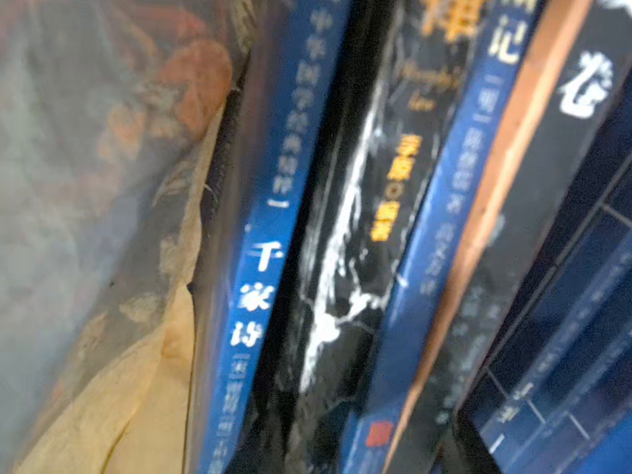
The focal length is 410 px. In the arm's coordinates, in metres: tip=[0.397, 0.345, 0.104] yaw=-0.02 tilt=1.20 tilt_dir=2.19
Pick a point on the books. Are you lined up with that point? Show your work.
Books: at (415, 146)
Where the gripper would land, going straight down: (365, 437)
Gap right in the image ≈ 0.050 m
Gap up in the image ≈ 0.040 m
Image right, in the arm's axes = (cos(yaw), sin(yaw)) = (cos(-0.02), sin(-0.02)) = (1.000, -0.020)
Image up, in the arm's axes = (-sin(yaw), cos(yaw)) = (0.020, 1.000)
Move = gap right * image right + gap up * image up = 0.050 * (1.000, -0.020) + 0.040 * (0.020, 1.000) = (0.051, 0.039) m
Target = tip + move = (0.397, 0.345) + (0.051, 0.039) = (0.448, 0.384) m
Distance to move = sqrt(0.051^2 + 0.039^2) = 0.064 m
Lined up (within 0.02 m)? 0.064 >= 0.02, so no
